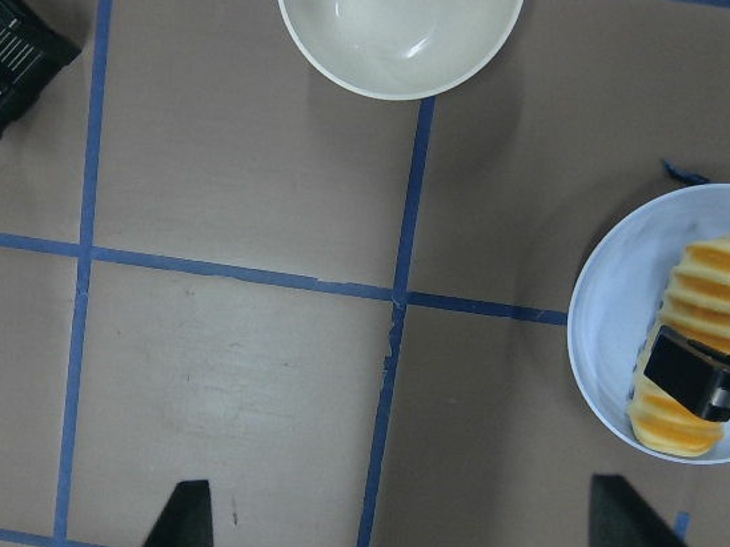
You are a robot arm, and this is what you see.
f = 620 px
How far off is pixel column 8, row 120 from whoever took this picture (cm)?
44.2

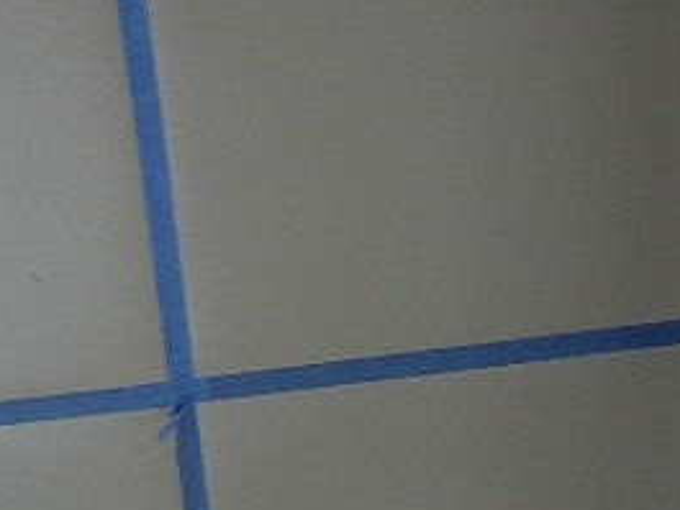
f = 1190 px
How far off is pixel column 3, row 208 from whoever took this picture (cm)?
41.2

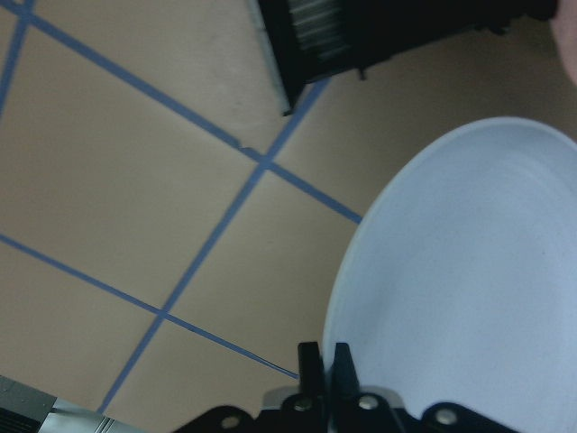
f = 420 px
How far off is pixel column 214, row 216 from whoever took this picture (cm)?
43.4

